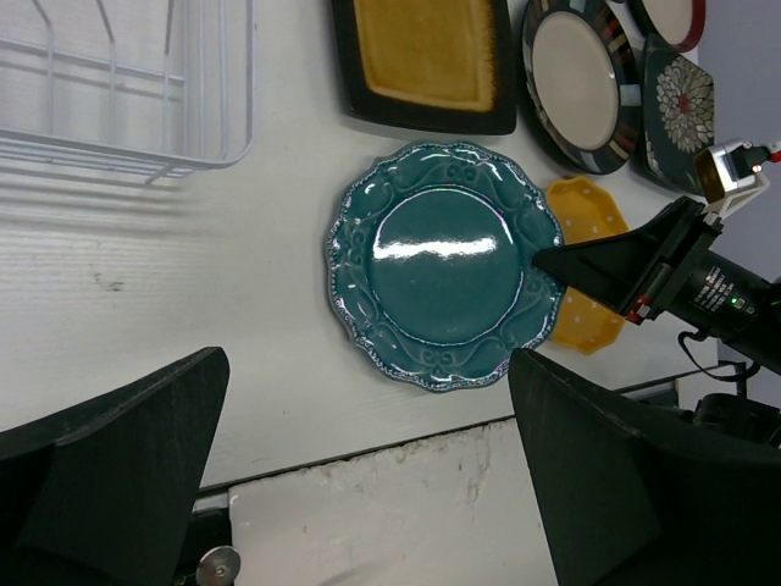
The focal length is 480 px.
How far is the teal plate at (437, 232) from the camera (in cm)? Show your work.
Actual span ≈ 20.3 cm
Edge pixels: (442, 145), (448, 390)
Span in pixels = √((448 - 442)² + (390 - 145)²) = 245 px
Distance = focal length × actual span / span in pixels = 480 × 20.3 / 245 = 39.8 cm
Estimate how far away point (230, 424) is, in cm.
33.2
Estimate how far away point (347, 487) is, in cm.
38.0
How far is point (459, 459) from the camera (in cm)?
44.4
